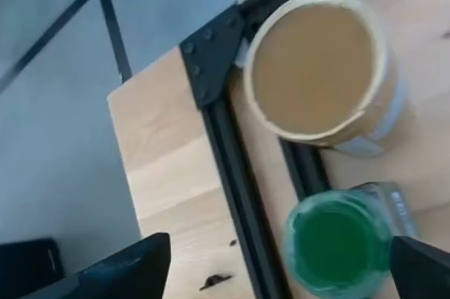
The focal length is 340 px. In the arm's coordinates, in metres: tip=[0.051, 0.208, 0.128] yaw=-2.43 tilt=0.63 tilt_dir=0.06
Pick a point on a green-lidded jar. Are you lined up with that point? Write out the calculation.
Green-lidded jar: at (345, 222)
Going straight down, the gripper lands at: (313, 240)
Error right in the image ≈ 0.013 m
Error up in the image ≈ 0.007 m
Image right, in the arm's axes = (cos(yaw), sin(yaw)) = (cos(-2.43), sin(-2.43)) = (-0.757, -0.653)
Image up, in the arm's axes = (-sin(yaw), cos(yaw)) = (0.653, -0.757)
Move = error right × image right + error up × image up = 0.013 × (-0.757, -0.653) + 0.007 × (0.653, -0.757) = (-0.005, -0.014) m
New position = tip + move = (0.051, 0.208) + (-0.005, -0.014) = (0.046, 0.194) m
Length of the move = √((-0.005)² + (-0.014)²) = 0.015 m
Lined up (within 0.02 m)? 0.015 < 0.02, so yes
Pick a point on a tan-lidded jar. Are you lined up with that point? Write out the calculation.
Tan-lidded jar: at (326, 88)
Going straight down, the gripper lands at: (313, 240)
Error right in the image ≈ 0.008 m
Error up in the image ≈ 0.061 m
Image right, in the arm's axes = (cos(yaw), sin(yaw)) = (cos(-2.43), sin(-2.43)) = (-0.757, -0.653)
Image up, in the arm's axes = (-sin(yaw), cos(yaw)) = (0.653, -0.757)
Move = error right × image right + error up × image up = 0.008 × (-0.757, -0.653) + 0.061 × (0.653, -0.757) = (0.034, -0.051) m
New position = tip + move = (0.051, 0.208) + (0.034, -0.051) = (0.085, 0.157) m
Length of the move = √(0.034² + (-0.051)²) = 0.061 m
Lined up (within 0.02 m)? 0.061 ≥ 0.02, so no
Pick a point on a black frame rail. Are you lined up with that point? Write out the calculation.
Black frame rail: at (209, 47)
Going straight down, the gripper lands at: (313, 240)
Error right in the image ≈ -0.115 m
Error up in the image ≈ 0.141 m
Image right, in the arm's axes = (cos(yaw), sin(yaw)) = (cos(-2.43), sin(-2.43)) = (-0.757, -0.653)
Image up, in the arm's axes = (-sin(yaw), cos(yaw)) = (0.653, -0.757)
Move = error right × image right + error up × image up = -0.115 × (-0.757, -0.653) + 0.141 × (0.653, -0.757) = (0.179, -0.032) m
New position = tip + move = (0.051, 0.208) + (0.179, -0.032) = (0.230, 0.176) m
Length of the move = √(0.179² + (-0.032)²) = 0.182 m
Lined up (within 0.02 m)? 0.182 ≥ 0.02, so no
